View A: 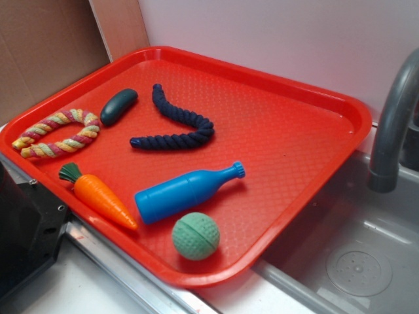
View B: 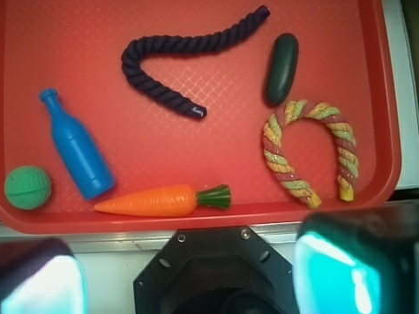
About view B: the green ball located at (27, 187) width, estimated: 1.6 inches
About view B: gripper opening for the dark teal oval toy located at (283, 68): 0.9 inches
